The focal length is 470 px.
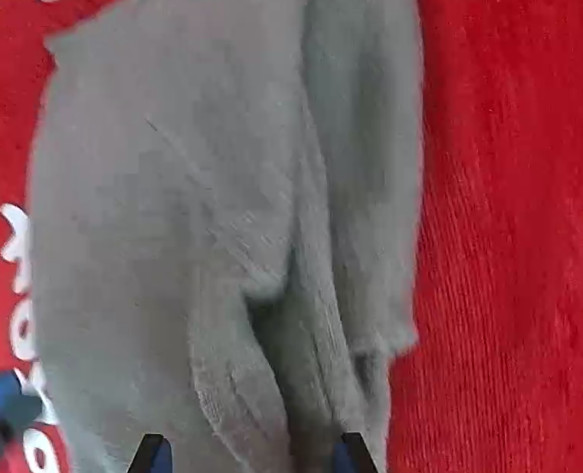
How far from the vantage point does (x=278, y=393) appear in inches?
5.01

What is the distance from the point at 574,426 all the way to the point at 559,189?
0.072 m

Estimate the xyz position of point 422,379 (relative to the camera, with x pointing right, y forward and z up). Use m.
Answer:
(0.044, 0.146, -0.046)

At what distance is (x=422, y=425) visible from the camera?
0.143 metres

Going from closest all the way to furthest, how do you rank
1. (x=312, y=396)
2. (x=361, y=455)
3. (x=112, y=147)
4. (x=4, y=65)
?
(x=361, y=455) → (x=312, y=396) → (x=112, y=147) → (x=4, y=65)

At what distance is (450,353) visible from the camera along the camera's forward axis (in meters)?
0.142

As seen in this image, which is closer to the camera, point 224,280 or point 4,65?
point 224,280

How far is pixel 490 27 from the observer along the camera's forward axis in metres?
0.146

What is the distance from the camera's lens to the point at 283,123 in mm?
142

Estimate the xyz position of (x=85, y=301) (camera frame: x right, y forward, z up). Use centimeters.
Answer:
(-9.0, 19.0, -2.6)

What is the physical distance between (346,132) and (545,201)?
6.9cm

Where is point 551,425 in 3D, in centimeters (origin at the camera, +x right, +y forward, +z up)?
(8.1, 12.0, -5.3)

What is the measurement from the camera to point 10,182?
412 millimetres

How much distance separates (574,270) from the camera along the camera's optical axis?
0.125m

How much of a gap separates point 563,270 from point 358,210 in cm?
6.8

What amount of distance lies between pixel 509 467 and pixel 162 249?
14.0 cm

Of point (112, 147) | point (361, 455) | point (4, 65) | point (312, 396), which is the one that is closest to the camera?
point (361, 455)

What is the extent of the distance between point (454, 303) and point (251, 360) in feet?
0.221

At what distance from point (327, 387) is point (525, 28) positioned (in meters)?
0.139

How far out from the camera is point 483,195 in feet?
0.471

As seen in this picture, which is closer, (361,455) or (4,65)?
(361,455)

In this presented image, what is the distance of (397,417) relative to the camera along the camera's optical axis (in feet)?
0.488

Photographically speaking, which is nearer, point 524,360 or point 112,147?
point 524,360
